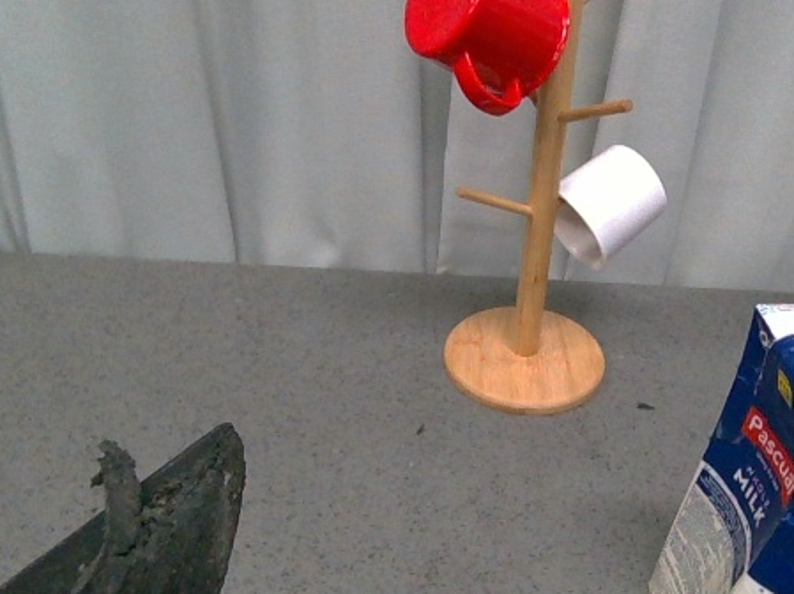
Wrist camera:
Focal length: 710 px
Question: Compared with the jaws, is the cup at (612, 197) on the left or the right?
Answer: Horizontally, the cup at (612, 197) is offset from the gripper to the right.

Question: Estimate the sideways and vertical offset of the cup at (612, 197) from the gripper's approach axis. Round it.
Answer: In the end effector's frame, pointing the fingers straight at the cup at (612, 197) calls for a shift of 9 cm right and 10 cm down.

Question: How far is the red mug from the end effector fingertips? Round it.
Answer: The separation between the fingertips and the red mug measures 32 cm.

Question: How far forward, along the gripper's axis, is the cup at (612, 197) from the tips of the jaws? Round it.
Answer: Along where the gripper points, the separation between its tips and the cup at (612, 197) is 39 cm.

